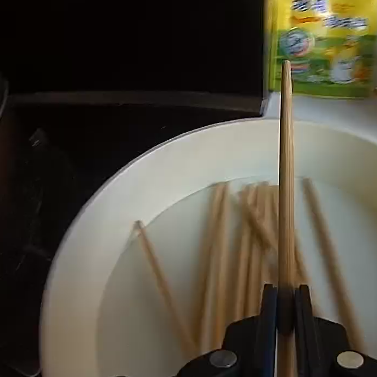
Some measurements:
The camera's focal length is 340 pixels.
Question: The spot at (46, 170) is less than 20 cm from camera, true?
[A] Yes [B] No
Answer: B

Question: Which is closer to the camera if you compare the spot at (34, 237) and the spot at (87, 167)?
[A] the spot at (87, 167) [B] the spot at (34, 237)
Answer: B

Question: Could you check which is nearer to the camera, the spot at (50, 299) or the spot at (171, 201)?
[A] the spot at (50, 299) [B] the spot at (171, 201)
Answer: A

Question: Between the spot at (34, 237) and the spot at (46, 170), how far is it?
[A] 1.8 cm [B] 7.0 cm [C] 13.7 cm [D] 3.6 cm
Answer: B

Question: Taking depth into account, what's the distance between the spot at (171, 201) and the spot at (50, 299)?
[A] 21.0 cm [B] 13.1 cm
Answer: B

